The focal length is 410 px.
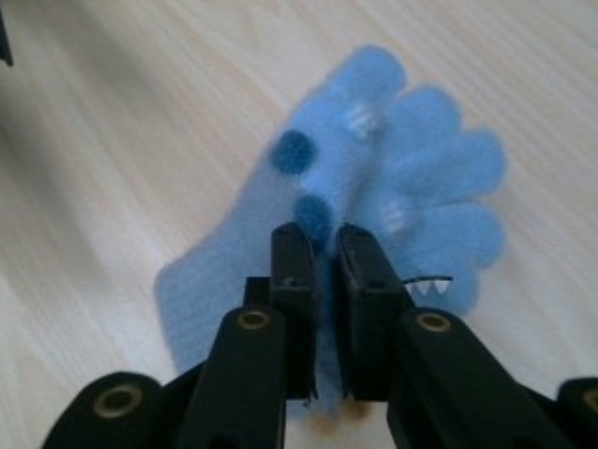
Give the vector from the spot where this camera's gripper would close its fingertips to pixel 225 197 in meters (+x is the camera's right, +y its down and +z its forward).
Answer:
(-0.036, -0.019, 0.067)

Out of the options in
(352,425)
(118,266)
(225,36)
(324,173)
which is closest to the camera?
(324,173)

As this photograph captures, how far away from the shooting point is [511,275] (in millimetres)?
165

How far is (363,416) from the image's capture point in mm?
152

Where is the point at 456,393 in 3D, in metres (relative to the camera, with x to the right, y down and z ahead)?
(0.020, 0.022, 0.053)

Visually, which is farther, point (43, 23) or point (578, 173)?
point (43, 23)

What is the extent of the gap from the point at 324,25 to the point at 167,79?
0.082 metres

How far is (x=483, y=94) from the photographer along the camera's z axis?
0.186m

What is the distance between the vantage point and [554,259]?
166mm

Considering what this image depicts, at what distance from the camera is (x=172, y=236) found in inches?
6.93

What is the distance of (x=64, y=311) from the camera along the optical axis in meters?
0.169

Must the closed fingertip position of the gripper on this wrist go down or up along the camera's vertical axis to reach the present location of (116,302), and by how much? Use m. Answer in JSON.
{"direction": "down", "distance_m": 0.027}

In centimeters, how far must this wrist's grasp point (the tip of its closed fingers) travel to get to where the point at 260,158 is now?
8.3

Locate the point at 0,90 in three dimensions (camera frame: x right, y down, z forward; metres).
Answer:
(-0.156, -0.070, 0.202)

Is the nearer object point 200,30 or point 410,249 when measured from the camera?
point 410,249

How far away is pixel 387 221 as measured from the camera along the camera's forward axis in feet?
0.327

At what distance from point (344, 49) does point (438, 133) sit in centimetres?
11.1

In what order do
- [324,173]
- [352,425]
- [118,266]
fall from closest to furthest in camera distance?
1. [324,173]
2. [352,425]
3. [118,266]

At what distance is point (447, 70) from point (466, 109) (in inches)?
0.85

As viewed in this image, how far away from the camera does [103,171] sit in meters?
0.186

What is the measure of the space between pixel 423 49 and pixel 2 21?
17.1 centimetres

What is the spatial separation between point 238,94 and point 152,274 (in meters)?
0.093

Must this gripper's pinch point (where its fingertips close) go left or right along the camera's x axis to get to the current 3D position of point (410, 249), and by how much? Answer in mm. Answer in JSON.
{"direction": "right", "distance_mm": 25}

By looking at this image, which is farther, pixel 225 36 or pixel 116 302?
pixel 225 36

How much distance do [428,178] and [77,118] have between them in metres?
0.174

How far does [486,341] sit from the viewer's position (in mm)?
158

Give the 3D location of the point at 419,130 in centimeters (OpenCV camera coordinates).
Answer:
(3.0, -2.4, 10.4)
